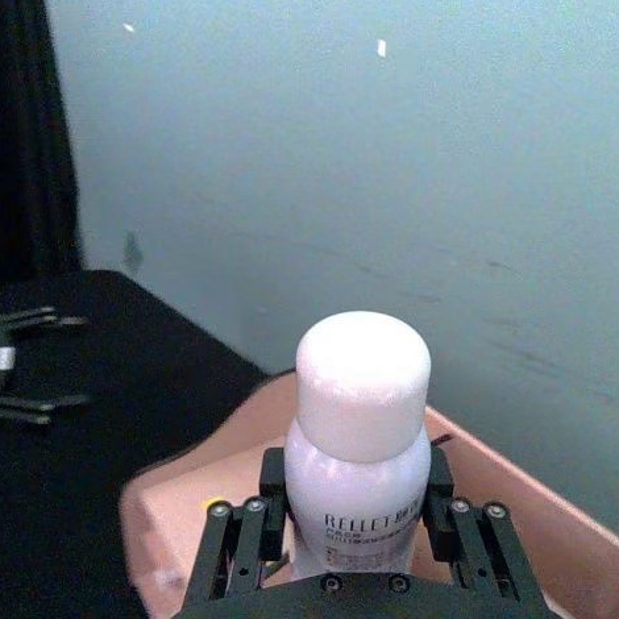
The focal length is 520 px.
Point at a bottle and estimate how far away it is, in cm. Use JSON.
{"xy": [357, 444], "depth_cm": 12.1}
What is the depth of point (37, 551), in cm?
38.2
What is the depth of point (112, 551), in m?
0.389
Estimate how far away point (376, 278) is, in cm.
47.1
